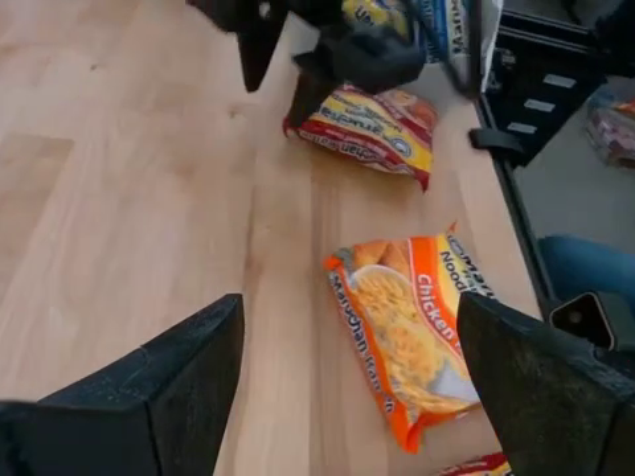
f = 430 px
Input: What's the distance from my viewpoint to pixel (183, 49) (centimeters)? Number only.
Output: 41.9
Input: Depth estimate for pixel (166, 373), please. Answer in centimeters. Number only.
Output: 6.5
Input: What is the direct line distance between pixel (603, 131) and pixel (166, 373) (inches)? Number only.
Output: 91.8
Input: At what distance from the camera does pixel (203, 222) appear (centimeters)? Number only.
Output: 31.2
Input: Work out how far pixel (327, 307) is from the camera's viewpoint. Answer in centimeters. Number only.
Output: 29.5
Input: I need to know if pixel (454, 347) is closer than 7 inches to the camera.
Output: no
